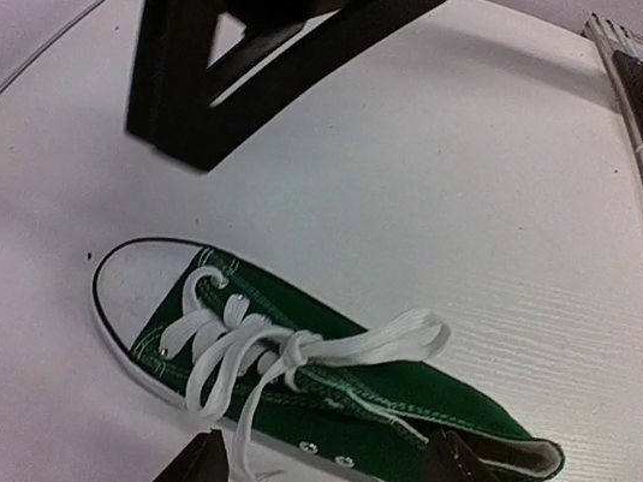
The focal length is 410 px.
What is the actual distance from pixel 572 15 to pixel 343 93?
1.500 ft

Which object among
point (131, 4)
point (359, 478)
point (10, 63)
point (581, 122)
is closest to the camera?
point (359, 478)

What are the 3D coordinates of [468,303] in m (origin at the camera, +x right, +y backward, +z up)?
(0.095, -0.251, -0.040)

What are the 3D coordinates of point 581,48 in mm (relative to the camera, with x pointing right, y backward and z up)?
(363, -451, 271)

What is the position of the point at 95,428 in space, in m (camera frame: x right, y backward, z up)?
(-0.133, -0.198, -0.109)

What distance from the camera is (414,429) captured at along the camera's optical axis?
0.564ft

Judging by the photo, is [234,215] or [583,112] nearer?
[234,215]

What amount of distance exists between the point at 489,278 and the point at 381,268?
76mm

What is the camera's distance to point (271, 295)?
8.45 inches

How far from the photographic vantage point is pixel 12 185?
0.285 meters

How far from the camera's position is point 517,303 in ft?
0.829

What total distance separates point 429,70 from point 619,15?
41.6 cm

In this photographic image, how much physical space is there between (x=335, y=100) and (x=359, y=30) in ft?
0.887

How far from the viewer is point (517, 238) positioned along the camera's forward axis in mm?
279

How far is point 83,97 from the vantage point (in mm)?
343

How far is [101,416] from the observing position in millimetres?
202

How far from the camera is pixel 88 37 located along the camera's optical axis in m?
0.403

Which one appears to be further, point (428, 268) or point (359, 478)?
point (428, 268)

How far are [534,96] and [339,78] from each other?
0.681 ft

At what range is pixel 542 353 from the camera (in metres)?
0.234

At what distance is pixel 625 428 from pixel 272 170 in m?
0.318

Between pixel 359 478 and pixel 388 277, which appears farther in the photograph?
pixel 388 277

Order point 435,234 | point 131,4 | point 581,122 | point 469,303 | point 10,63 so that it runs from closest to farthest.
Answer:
point 469,303 < point 435,234 < point 581,122 < point 10,63 < point 131,4
